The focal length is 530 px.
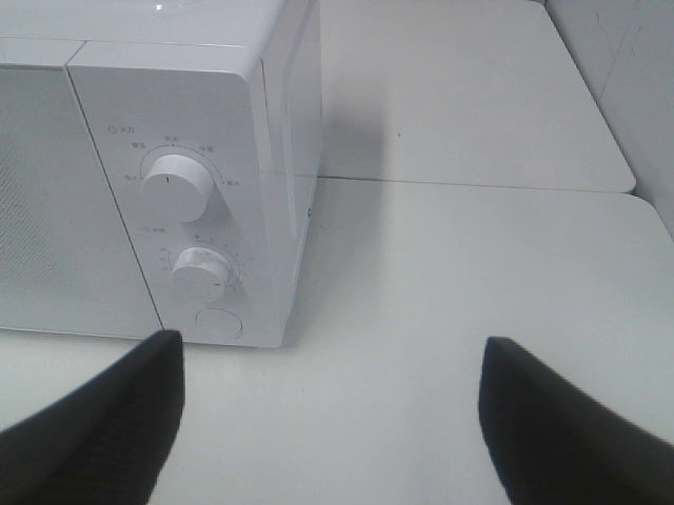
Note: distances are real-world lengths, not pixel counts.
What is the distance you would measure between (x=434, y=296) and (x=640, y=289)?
190 mm

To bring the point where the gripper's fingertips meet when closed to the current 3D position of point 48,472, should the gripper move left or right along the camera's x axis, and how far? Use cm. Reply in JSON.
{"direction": "left", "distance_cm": 3.5}

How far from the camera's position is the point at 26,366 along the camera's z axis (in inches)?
16.89

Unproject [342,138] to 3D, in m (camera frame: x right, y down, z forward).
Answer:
(0.007, -0.121, 0.672)

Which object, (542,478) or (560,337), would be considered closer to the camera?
(542,478)

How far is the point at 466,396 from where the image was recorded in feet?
1.343

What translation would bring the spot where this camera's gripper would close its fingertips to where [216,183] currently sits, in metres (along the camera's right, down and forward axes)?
(-0.071, -0.060, 0.186)

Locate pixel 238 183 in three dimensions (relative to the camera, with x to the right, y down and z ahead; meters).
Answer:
(-0.058, -0.029, 0.306)

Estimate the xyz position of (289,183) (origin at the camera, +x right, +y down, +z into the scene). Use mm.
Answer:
(-37, -38, 398)

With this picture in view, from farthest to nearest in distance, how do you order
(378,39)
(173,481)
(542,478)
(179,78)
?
1. (378,39)
2. (173,481)
3. (179,78)
4. (542,478)

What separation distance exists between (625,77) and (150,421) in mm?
709

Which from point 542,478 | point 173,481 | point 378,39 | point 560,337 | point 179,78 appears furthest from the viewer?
point 378,39

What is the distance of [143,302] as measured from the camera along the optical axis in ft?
1.288

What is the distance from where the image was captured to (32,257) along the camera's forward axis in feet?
1.213

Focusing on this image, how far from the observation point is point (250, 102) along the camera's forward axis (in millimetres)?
270

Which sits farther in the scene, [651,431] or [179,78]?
[651,431]

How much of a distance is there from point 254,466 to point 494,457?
0.295 meters

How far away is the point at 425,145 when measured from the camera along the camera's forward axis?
2.164ft

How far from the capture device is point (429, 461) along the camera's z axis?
37.3cm

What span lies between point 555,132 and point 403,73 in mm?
243

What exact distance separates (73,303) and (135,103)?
0.201 m

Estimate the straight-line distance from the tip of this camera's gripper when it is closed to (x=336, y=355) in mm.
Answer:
323

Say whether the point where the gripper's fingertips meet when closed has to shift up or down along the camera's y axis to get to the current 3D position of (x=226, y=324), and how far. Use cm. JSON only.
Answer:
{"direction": "down", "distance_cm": 3.8}

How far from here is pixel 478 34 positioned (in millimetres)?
897

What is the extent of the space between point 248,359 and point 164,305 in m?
0.085

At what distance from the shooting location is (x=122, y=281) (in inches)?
14.86

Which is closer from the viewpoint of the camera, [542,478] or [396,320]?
[542,478]
